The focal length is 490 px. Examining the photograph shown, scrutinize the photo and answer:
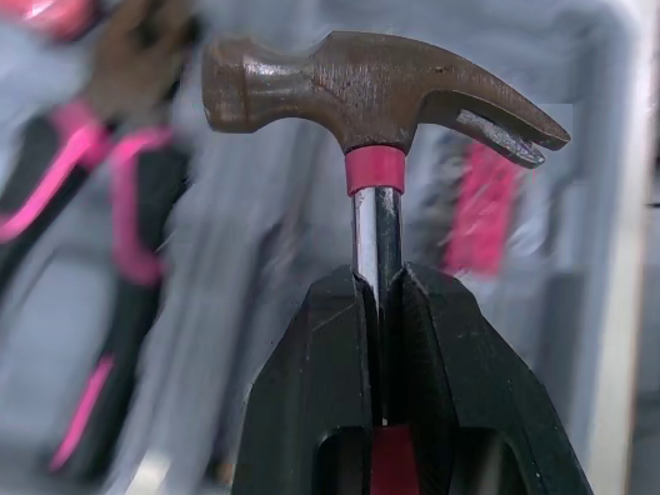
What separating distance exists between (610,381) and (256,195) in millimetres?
137

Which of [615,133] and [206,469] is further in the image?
[615,133]

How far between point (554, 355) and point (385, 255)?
96mm

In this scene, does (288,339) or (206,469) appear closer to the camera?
(288,339)

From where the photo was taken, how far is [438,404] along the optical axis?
0.06 m

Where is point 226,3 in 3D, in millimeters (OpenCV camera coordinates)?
(-34, -80, 159)

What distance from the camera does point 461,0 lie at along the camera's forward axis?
0.17 meters

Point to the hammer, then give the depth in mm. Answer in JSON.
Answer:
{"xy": [370, 86], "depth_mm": 98}

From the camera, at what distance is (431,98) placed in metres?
0.10

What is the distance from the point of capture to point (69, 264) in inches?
5.68

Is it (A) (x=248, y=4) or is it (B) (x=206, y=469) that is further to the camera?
(A) (x=248, y=4)

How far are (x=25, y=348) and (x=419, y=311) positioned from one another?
0.392ft

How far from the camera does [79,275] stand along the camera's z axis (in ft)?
0.47

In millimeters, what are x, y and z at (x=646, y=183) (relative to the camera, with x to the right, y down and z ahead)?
(122, -25, 186)

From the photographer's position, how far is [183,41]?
15.4 cm

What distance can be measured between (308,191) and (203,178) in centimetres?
3.2

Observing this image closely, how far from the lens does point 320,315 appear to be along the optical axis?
74mm

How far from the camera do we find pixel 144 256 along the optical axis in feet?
0.47
